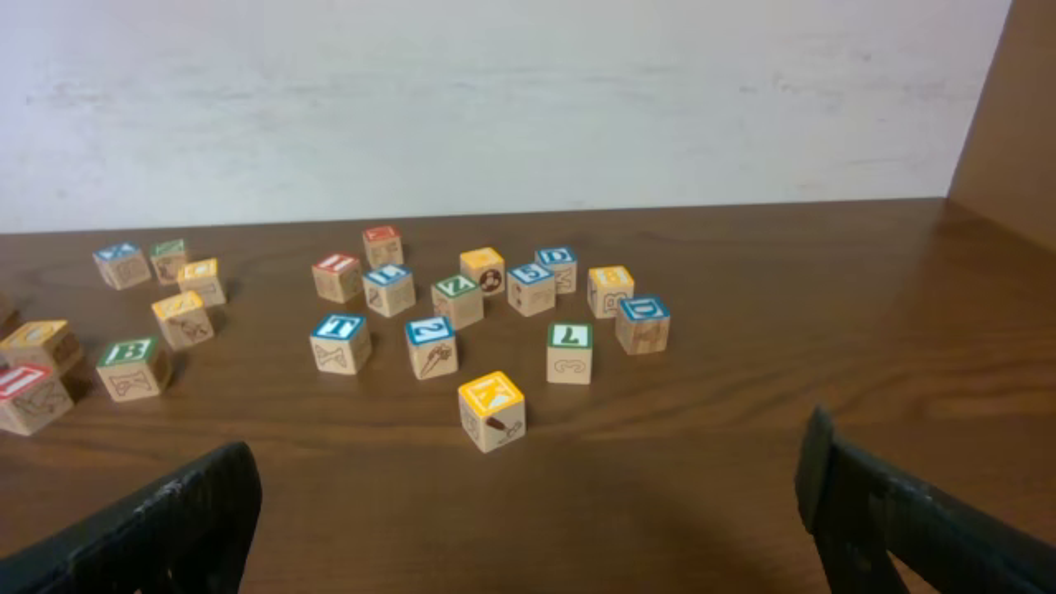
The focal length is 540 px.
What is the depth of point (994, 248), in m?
0.527
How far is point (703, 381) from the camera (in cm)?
36.4
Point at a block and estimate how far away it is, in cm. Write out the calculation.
Position in the image: (489, 396)
Endpoints: (479, 377), (506, 443)
Apparent size = √((506 - 479)² + (443 - 377)²) = 71 px
True size ≈ 4.1 cm
Depth = focal length × true size / apparent size = 540 × 4.1 / 71 = 31.2 cm
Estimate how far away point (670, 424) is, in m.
0.329
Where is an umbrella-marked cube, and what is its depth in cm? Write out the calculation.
Position in the image: (644, 320)
Endpoints: (642, 296), (642, 353)
Apparent size = 353 - 296 = 57 px
True size ≈ 4.2 cm
Depth = focal length × true size / apparent size = 540 × 4.2 / 57 = 39.8 cm
